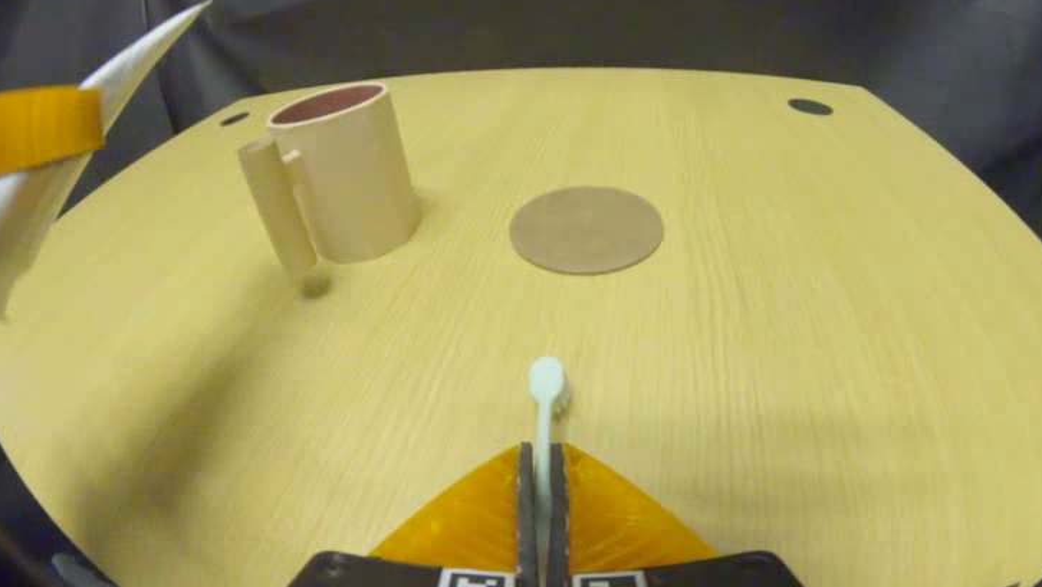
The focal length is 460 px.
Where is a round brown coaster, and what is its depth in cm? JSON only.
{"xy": [587, 228], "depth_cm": 29.0}
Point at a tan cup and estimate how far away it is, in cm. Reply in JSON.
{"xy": [325, 170], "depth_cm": 23.6}
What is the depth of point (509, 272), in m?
0.259
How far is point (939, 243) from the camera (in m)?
0.238
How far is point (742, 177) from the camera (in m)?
0.330
